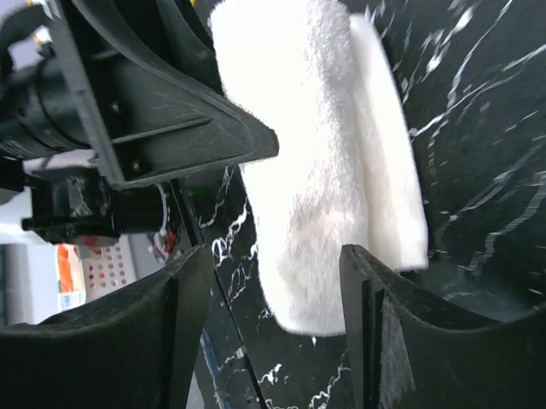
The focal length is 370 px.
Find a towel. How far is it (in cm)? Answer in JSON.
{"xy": [294, 67], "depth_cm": 16.3}
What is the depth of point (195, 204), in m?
0.424
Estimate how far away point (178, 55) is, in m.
0.225
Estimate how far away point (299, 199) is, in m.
0.175
